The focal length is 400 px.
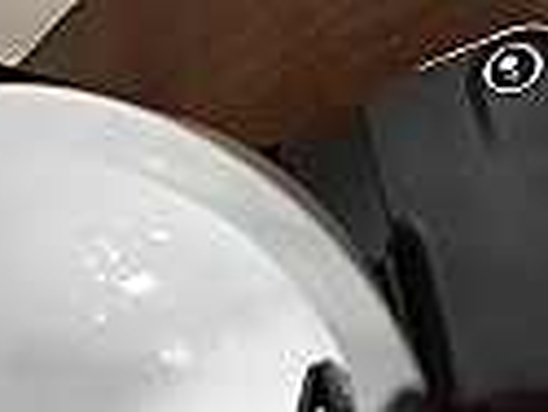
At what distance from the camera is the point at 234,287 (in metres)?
0.144

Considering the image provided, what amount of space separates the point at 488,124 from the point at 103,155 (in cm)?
42.2

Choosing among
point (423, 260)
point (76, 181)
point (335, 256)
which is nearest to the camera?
point (335, 256)

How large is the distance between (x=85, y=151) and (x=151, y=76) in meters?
0.995

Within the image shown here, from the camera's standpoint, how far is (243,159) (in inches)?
4.30

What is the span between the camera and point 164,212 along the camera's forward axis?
138mm

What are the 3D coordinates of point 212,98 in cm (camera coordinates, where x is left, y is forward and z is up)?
(13.9, 91.4, 24.6)

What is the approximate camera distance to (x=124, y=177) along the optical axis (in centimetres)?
13.5

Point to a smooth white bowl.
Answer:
[116, 273]

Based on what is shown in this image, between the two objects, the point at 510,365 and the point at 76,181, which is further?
the point at 510,365

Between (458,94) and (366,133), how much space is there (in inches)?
5.76

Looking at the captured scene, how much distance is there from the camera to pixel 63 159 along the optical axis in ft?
0.427

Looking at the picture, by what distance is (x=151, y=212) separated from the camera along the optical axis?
0.458ft

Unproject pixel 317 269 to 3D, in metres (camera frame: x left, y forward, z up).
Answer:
(-0.012, 0.107, -0.017)

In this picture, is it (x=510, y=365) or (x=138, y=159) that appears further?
(x=510, y=365)

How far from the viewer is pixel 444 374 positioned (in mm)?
404

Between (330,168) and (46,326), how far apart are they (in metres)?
0.491

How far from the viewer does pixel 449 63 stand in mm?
461
